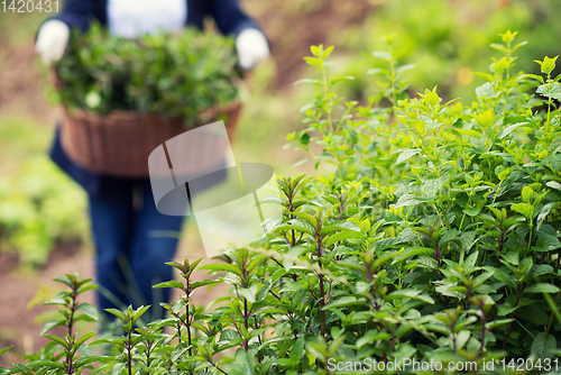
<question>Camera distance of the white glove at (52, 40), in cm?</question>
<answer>The white glove at (52, 40) sits about 148.3 centimeters away.</answer>
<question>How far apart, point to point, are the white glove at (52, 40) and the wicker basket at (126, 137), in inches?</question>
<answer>The distance is about 12.3 inches.</answer>
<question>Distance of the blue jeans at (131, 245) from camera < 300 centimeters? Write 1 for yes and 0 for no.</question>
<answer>1</answer>
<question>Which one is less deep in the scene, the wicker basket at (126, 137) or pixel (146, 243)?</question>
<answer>The wicker basket at (126, 137) is nearer the lens.</answer>
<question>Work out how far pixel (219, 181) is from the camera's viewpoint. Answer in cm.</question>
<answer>Roughly 99.7 centimeters from the viewpoint.</answer>
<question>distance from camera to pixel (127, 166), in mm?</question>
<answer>Looks like 1478 millimeters.</answer>
